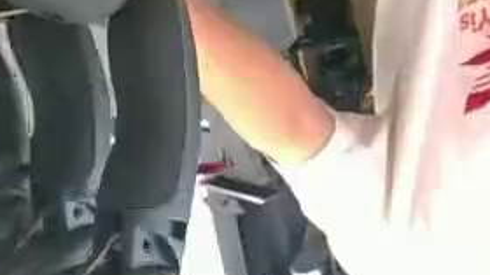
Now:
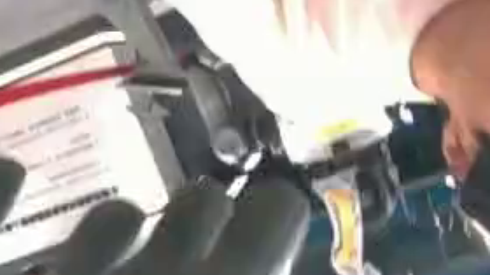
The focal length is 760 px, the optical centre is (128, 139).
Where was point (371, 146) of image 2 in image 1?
out of view
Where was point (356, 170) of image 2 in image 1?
out of view
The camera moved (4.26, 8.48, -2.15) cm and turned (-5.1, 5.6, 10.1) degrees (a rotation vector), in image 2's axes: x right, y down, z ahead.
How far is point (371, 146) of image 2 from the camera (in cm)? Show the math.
Same point in image 1: out of view, so can't triangulate
Estimated depth ≈ 199.9 cm
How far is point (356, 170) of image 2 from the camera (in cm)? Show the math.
Same point in image 1: out of view, so can't triangulate
Estimated depth ≈ 198.7 cm
